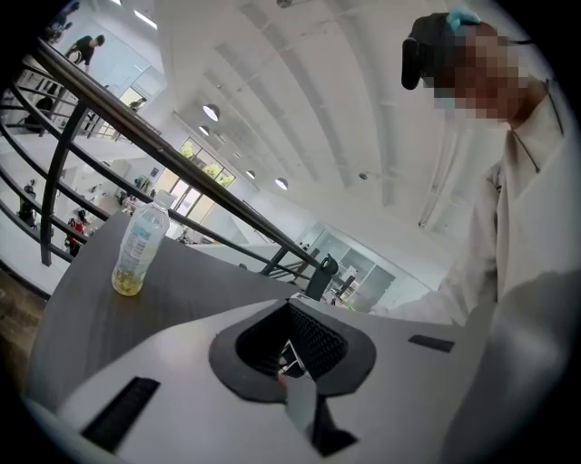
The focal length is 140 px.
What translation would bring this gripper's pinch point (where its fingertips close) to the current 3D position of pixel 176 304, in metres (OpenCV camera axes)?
(-0.289, 0.130, 0.154)

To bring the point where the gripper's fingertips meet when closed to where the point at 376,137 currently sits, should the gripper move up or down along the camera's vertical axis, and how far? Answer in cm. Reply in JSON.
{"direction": "up", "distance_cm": 172.8}

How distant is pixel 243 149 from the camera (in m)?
5.735

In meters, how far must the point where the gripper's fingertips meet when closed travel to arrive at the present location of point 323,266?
1.241

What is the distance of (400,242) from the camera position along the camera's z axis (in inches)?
114.50

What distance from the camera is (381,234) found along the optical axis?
3277 mm

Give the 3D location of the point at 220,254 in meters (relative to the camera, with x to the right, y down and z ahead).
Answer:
(-1.264, 0.409, 2.379)

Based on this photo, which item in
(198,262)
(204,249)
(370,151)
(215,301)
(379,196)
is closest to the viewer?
(215,301)

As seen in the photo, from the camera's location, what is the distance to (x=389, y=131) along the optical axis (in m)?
1.736

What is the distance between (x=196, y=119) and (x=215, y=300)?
7248mm

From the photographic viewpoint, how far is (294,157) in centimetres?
460.0

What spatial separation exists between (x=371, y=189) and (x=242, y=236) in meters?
5.882

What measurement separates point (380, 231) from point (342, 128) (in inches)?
109.00

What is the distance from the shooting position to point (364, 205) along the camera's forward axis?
12.743 ft

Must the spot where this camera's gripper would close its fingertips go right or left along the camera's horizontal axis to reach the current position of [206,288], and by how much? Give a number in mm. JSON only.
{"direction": "left", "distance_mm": 280}

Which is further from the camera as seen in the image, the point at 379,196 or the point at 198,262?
the point at 379,196

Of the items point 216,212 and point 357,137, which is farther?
point 216,212

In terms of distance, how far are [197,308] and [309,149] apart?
473.5 cm

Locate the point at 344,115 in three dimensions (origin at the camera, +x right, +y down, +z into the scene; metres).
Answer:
(1.134, -2.362, 2.149)

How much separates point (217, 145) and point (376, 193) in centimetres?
685.4

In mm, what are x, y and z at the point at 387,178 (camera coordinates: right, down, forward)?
(2203, -1212, 2547)

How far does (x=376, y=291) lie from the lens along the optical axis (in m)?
3.999

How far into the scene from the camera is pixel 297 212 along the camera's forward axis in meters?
5.306

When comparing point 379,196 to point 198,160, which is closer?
point 379,196

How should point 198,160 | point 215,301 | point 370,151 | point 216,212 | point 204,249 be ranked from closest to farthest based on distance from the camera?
point 215,301 → point 204,249 → point 370,151 → point 198,160 → point 216,212

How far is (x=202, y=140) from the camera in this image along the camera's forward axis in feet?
16.736

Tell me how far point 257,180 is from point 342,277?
6379 mm
